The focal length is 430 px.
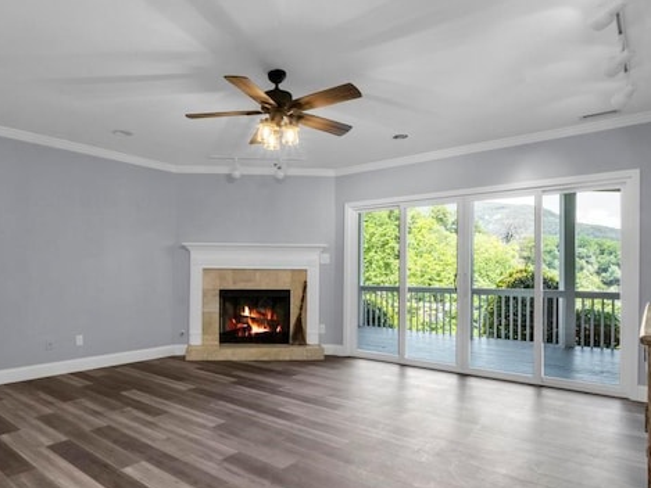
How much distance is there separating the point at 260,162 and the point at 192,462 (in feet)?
13.5

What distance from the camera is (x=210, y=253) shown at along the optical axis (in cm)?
591

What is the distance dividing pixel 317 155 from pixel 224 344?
2896mm

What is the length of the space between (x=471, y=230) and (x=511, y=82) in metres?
2.12

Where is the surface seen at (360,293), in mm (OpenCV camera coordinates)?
(492, 752, 6422)

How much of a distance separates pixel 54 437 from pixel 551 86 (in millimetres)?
4689

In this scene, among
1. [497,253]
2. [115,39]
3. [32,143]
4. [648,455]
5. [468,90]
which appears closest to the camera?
[648,455]

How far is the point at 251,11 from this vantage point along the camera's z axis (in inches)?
99.3

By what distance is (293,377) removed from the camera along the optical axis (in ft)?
15.6

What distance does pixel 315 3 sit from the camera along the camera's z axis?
249 centimetres

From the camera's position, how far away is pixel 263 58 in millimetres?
3056

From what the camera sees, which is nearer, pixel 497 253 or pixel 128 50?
pixel 128 50

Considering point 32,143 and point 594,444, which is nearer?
point 594,444

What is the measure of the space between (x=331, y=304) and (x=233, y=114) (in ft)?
12.0

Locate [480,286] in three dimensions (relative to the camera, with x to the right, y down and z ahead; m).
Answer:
(1.90, 0.55, 5.52)

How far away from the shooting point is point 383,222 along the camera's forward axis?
6.13 meters

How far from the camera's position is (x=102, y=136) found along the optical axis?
4.70 m

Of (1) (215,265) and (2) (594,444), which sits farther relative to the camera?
(1) (215,265)

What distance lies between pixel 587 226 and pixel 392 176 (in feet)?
7.47

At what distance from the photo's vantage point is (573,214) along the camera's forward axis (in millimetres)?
5311

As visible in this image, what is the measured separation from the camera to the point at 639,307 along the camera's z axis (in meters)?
4.36

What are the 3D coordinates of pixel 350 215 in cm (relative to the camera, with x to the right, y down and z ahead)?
(33, -39, 622)

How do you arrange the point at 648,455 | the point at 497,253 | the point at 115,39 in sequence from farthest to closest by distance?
the point at 497,253, the point at 115,39, the point at 648,455
